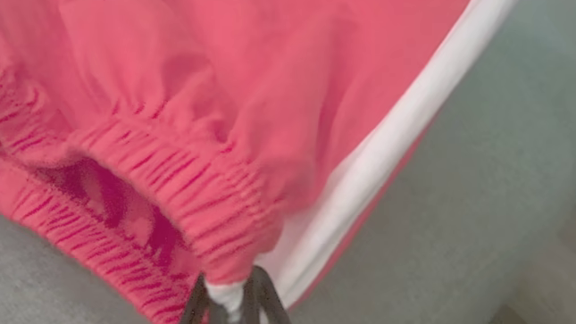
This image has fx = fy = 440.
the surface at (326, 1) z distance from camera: 23.3 centimetres
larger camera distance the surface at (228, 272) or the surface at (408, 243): The surface at (408, 243)
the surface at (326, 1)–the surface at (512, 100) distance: 15.0 centimetres
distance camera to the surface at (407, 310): 20.0 centimetres
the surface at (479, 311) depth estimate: 21.9 centimetres
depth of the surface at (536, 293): 58.5 centimetres
